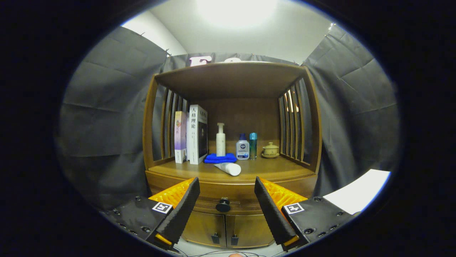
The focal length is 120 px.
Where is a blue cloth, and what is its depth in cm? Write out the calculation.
Position in the image: (211, 159)
Endpoints: (205, 158), (235, 157)
Span in the image = sqrt((235 - 205)^2 + (158 - 157)^2) = 30 px
True span: about 12.8 cm
Depth = focal length * true span / span in the image = 120 * 12.8 / 30 = 51.2 cm
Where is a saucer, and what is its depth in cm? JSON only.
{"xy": [266, 156], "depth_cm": 54.2}
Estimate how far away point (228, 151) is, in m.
0.643
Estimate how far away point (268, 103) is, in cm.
65.0
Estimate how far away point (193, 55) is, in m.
1.377
